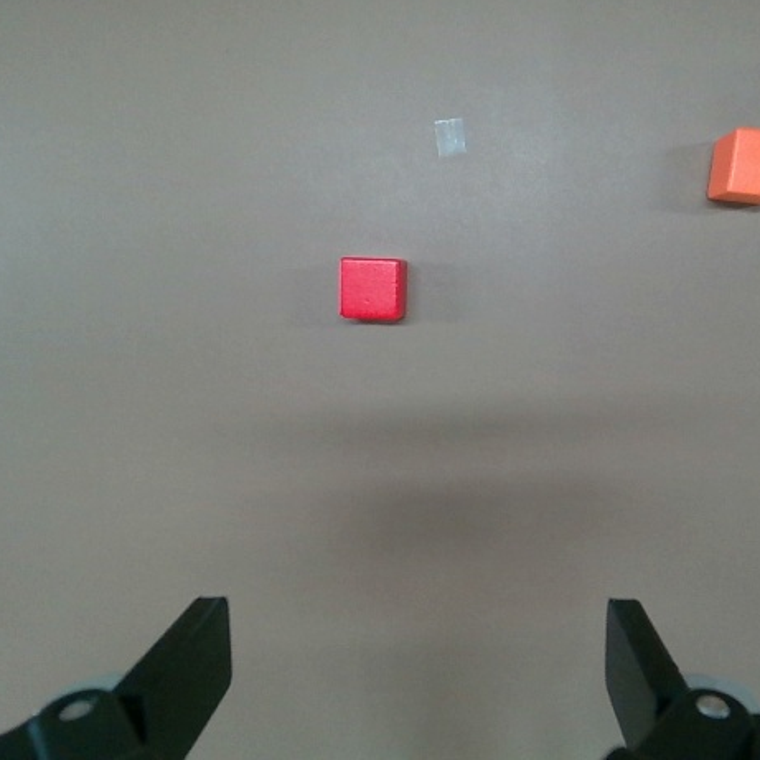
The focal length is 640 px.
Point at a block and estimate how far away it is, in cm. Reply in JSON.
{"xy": [754, 159], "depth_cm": 48.8}
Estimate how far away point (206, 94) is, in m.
0.537
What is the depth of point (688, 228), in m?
0.547
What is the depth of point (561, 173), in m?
0.542
